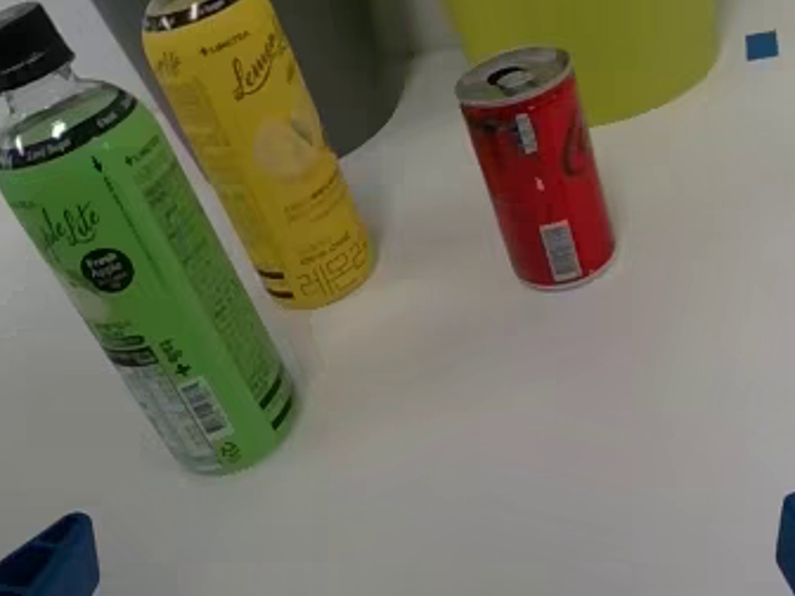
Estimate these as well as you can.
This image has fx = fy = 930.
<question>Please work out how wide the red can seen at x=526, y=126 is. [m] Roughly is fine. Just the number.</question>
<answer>0.05</answer>
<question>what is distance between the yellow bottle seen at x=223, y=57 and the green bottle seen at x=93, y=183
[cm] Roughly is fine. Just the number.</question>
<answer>11</answer>
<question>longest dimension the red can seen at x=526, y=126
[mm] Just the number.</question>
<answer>113</answer>
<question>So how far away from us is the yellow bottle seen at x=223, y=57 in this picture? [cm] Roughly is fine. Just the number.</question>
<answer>42</answer>
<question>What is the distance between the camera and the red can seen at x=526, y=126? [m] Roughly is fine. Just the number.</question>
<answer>0.39</answer>
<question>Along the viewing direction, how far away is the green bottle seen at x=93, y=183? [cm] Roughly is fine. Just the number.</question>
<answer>33</answer>
